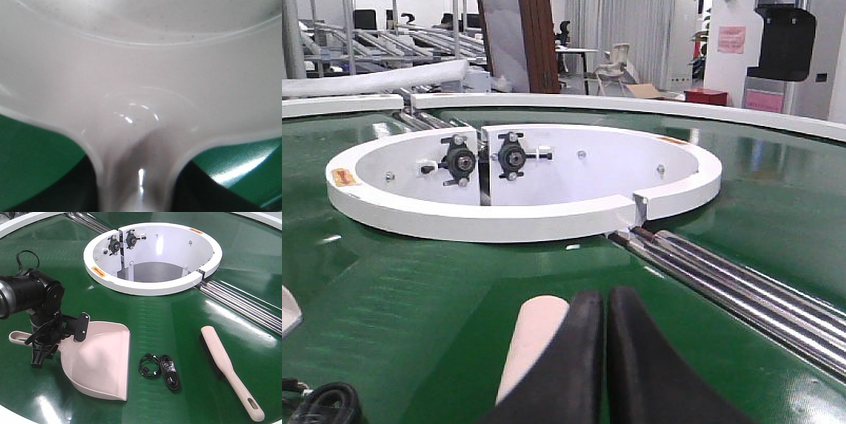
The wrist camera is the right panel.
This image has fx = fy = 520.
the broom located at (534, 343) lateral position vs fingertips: Left 4.3 centimeters.
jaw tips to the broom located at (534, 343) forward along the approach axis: 18.4 centimeters.
